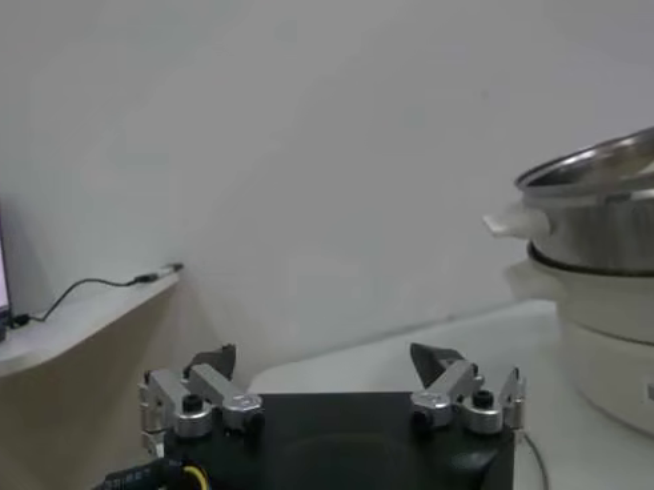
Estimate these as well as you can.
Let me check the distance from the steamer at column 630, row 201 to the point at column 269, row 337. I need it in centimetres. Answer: 57.6 centimetres
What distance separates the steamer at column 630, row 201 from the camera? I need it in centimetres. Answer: 30.9 centimetres
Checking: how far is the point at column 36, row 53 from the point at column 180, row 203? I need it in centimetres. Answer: 35.1 centimetres
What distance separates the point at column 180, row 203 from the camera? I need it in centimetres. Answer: 73.1 centimetres
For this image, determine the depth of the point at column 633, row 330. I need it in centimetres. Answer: 34.0 centimetres
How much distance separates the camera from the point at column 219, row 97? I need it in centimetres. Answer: 69.4 centimetres
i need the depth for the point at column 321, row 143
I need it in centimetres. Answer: 69.0 centimetres
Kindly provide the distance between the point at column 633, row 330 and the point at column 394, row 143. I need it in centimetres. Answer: 42.4 centimetres
